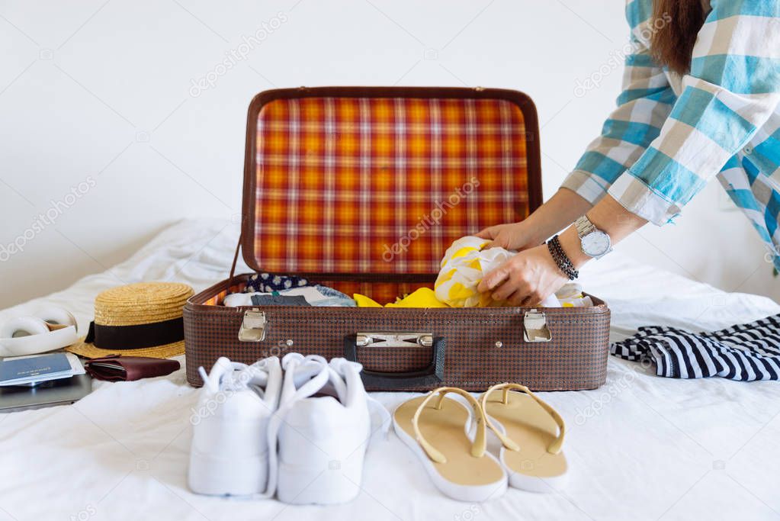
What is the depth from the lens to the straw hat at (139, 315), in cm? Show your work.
Opposite edges: (68, 348), (184, 348)
True size across the view ≈ 23.3 cm
Apparent size = 184 - 68 = 116 px
Focal length ≈ 590 px
Distance = focal length * true size / apparent size = 590 * 23.3 / 116 = 118.5 cm
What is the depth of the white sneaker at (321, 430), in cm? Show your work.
Opposite edges: (318, 356), (318, 505)
True size across the view ≈ 16.9 cm
Apparent size = 505 - 356 = 149 px
Distance = focal length * true size / apparent size = 590 * 16.9 / 149 = 66.9 cm
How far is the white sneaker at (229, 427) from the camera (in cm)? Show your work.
Opposite edges: (239, 363), (228, 496)
True size across the view ≈ 15.3 cm
Apparent size = sqrt((239 - 228)^2 + (496 - 363)^2) = 133 px
Distance = focal length * true size / apparent size = 590 * 15.3 / 133 = 67.9 cm
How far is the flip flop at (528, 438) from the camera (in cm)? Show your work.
Opposite edges: (511, 383), (550, 491)
True size across the view ≈ 15.7 cm
Apparent size = sqrt((550 - 511)^2 + (491 - 383)^2) = 115 px
Distance = focal length * true size / apparent size = 590 * 15.7 / 115 = 80.5 cm
